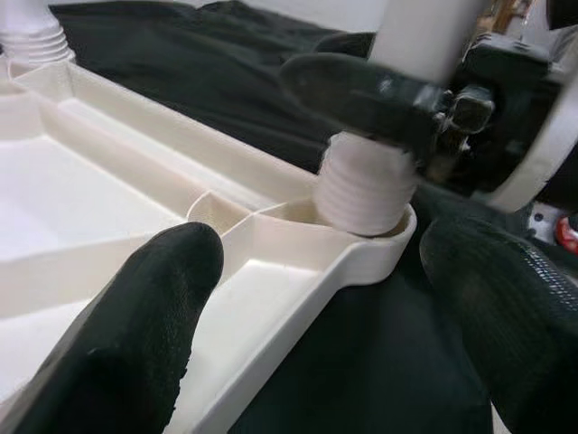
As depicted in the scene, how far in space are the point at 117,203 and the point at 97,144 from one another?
0.054 m

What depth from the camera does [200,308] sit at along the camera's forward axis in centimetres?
8.8

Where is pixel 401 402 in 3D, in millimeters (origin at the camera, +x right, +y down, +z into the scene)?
(45, 78, 152)

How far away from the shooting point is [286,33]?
521 mm

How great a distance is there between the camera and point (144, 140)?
0.861 ft

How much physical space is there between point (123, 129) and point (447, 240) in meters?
0.253

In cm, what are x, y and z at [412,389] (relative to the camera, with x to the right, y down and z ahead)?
(5.2, 7.5, 15.7)

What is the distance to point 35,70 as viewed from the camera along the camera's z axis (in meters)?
0.280

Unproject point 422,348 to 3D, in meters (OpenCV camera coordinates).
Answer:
(0.062, 0.064, 0.174)

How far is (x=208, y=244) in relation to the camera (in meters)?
0.092

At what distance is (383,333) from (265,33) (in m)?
0.461

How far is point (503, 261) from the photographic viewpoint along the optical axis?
0.072 metres

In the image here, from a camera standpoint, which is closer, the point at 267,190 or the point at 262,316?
the point at 262,316

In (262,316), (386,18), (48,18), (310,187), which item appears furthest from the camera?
(48,18)

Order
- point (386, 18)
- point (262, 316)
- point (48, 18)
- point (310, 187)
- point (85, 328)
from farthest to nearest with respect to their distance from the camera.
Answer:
point (48, 18), point (310, 187), point (262, 316), point (386, 18), point (85, 328)

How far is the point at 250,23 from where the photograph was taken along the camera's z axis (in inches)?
21.19

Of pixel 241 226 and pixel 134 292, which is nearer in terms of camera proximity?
pixel 134 292

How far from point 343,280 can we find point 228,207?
76 mm

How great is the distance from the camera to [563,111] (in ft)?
0.370

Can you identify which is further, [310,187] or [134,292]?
[310,187]

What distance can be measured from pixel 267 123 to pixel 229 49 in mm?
172

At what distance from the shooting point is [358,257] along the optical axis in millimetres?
188

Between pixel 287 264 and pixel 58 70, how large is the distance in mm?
246
